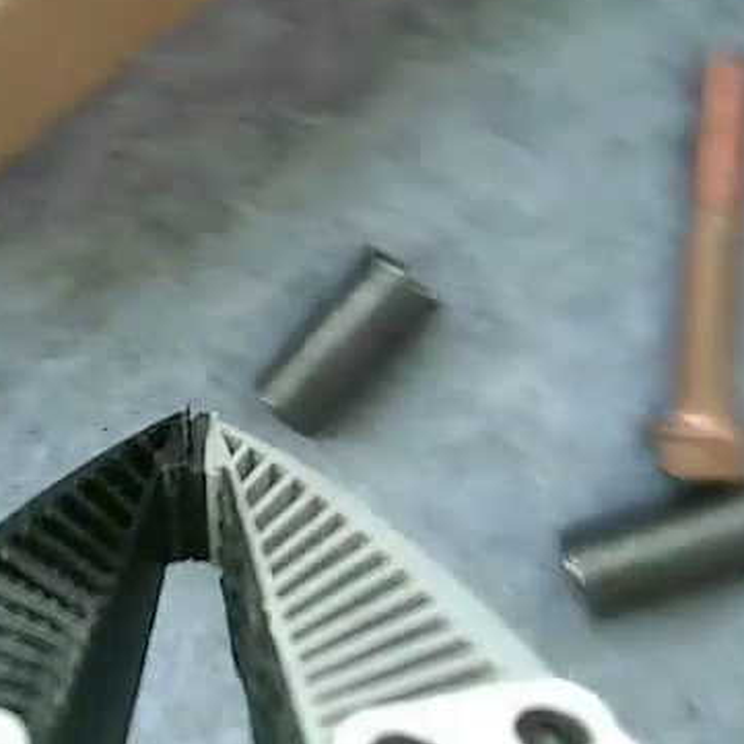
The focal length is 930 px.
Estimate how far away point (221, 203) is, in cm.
18.1
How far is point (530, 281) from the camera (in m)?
0.171
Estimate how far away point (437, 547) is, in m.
0.177
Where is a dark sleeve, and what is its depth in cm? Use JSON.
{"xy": [347, 341], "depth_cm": 16.4}
